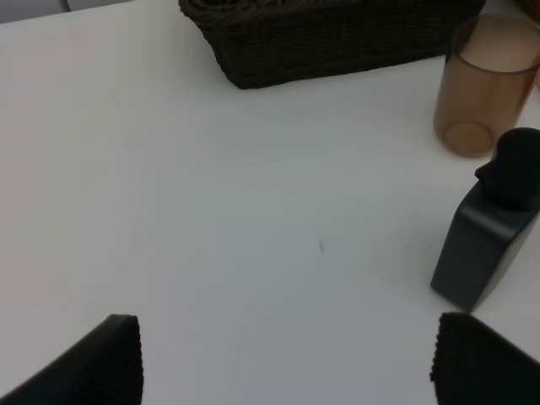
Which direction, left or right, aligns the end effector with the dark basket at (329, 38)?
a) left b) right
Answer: b
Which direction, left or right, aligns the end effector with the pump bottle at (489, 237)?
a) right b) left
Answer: a
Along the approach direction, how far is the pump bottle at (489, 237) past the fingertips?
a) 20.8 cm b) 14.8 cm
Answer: b
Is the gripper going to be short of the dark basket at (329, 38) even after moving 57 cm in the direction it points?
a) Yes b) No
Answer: b
